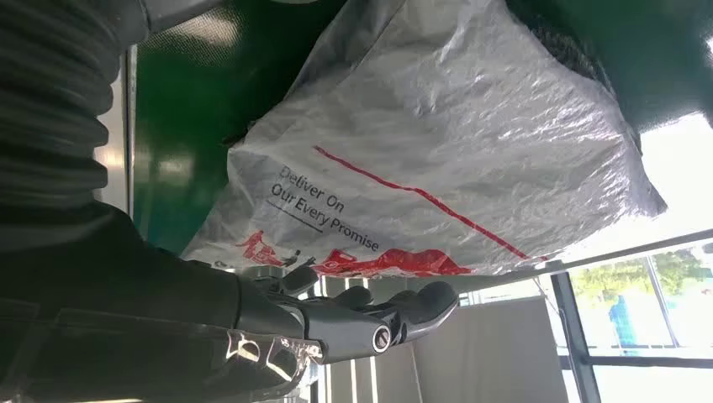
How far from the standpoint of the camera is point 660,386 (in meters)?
2.222
